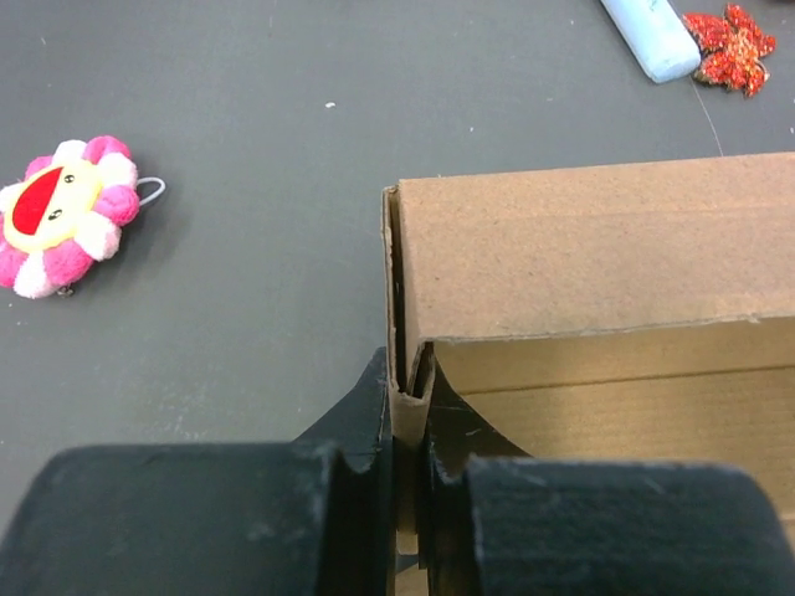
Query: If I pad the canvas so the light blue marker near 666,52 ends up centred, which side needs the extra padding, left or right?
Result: right
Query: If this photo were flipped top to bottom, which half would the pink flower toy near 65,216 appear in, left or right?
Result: left
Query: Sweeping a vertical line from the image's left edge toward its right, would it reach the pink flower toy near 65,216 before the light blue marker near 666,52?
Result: yes
